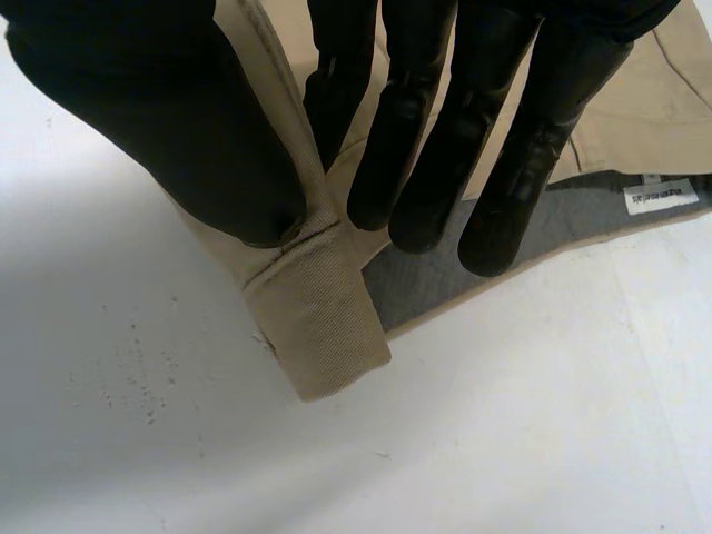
Quick one: the white table at <501, 446> nearer the lens than the small white label at <658, 197>?
Yep.
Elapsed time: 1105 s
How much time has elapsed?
1105 s
Tell me the distance between the camera and the point at <624, 155>. Report lengths in inches.
9.4 inches.
farther from camera: the point at <61, 330> than the point at <673, 309>?
Nope.
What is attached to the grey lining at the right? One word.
Label
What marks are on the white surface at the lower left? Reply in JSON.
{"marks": "small dark scuffs and specks"}
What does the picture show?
A black robotic hand is over a tan garment with a grey lining, lying on a scuffed white surface.
